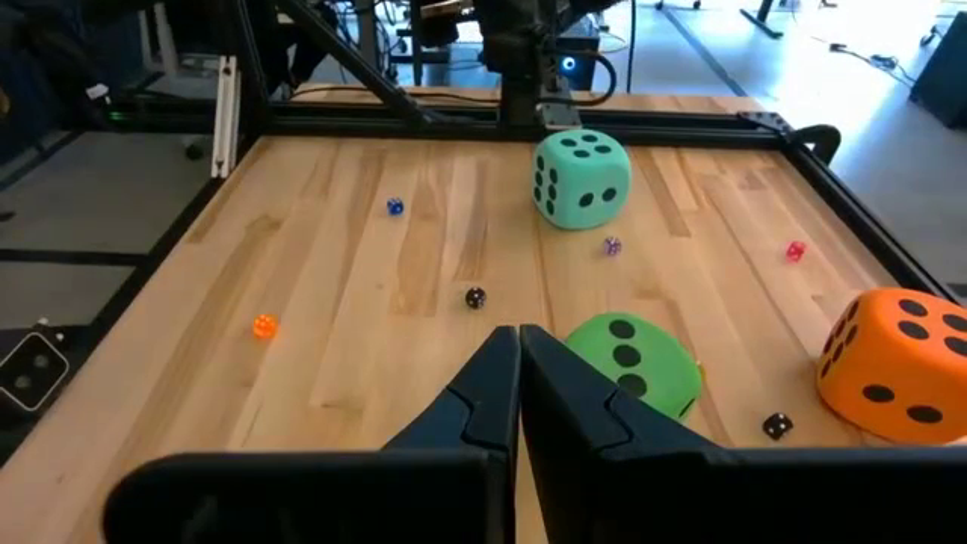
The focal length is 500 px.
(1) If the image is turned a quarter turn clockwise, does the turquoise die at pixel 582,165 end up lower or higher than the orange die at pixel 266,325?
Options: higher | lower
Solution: lower
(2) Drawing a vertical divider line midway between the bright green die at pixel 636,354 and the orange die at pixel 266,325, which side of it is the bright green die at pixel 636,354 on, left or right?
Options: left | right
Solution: right
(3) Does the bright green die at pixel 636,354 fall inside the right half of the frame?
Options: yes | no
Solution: yes
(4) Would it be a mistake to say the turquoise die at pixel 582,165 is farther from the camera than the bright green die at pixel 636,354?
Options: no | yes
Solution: no
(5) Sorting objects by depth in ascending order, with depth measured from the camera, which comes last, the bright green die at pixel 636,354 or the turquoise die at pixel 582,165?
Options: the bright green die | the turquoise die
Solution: the turquoise die
